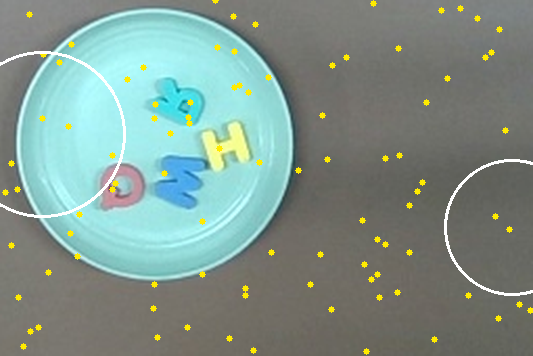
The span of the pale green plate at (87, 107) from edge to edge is 20 cm.
